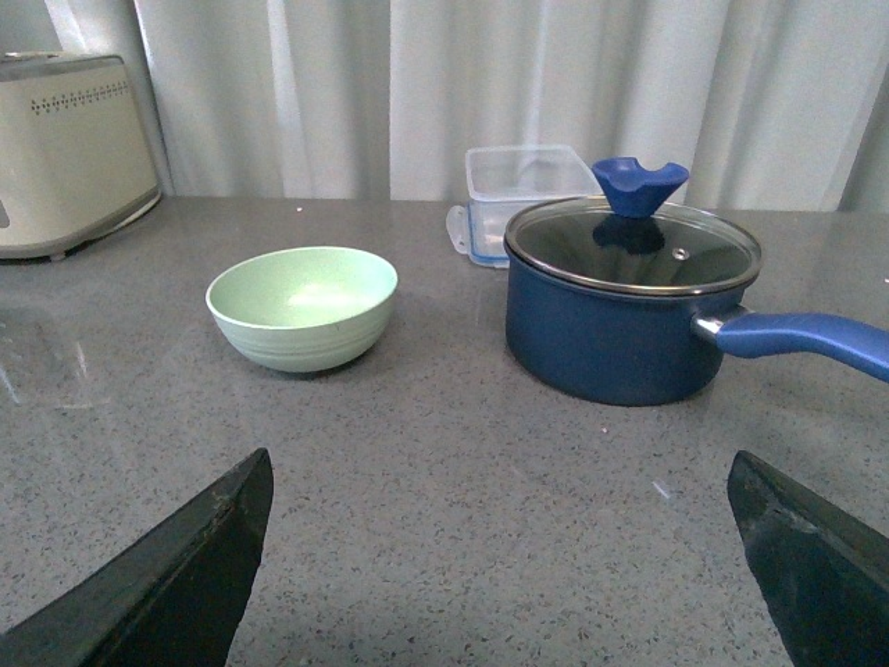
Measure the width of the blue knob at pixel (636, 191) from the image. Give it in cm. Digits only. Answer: 5
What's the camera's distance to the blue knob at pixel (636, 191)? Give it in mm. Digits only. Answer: 339
